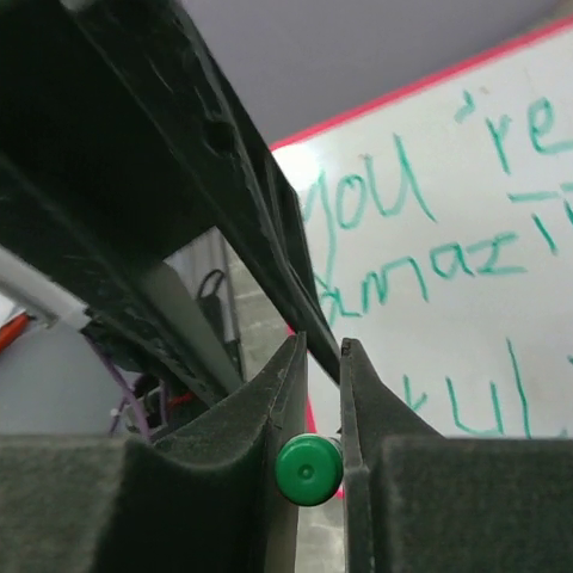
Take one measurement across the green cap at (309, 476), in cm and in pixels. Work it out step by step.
True size ≈ 1.1 cm
Edge pixels: (309, 433), (309, 505)
Apparent size = 505 - 433 = 72 px
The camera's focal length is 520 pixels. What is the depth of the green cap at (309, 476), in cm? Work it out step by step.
Distance = focal length × true size / apparent size = 520 × 1.1 / 72 = 7.9 cm
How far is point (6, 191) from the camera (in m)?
0.123
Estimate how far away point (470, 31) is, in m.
0.702
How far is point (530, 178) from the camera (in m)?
0.341
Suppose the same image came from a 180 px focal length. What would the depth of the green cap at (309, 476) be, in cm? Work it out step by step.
Distance = focal length × true size / apparent size = 180 × 1.1 / 72 = 2.8 cm
